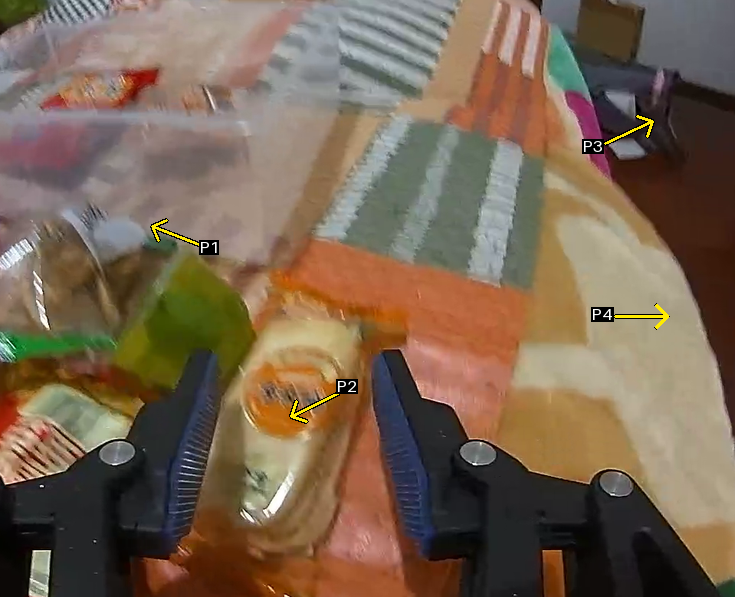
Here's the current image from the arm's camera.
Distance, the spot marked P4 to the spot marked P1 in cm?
around 25.4 centimeters

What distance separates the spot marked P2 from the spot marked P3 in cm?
around 148.4 centimeters

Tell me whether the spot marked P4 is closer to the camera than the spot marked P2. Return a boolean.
false

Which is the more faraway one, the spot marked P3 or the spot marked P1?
the spot marked P3

